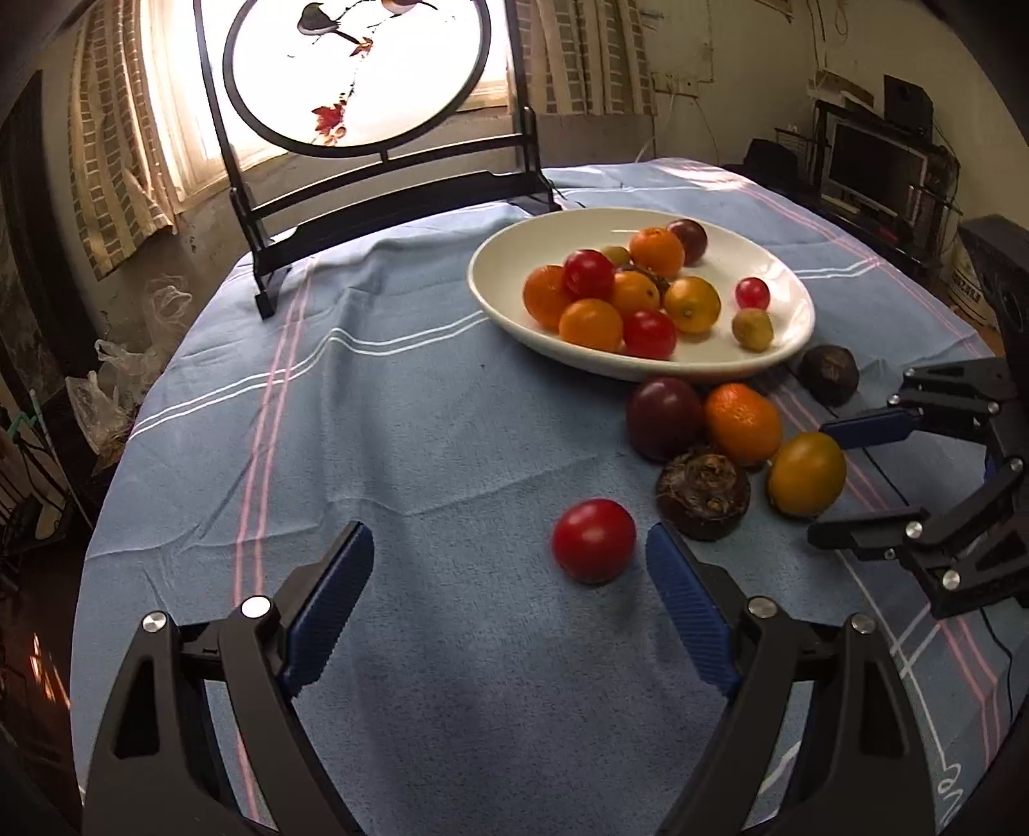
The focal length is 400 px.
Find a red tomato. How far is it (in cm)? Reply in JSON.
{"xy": [592, 540], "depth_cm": 13.1}
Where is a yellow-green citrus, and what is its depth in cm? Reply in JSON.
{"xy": [806, 472], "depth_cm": 12.7}
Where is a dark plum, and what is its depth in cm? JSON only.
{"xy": [664, 418], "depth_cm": 16.3}
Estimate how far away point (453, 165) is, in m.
0.952
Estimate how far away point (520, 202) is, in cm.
47.7
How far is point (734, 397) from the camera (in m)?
0.158
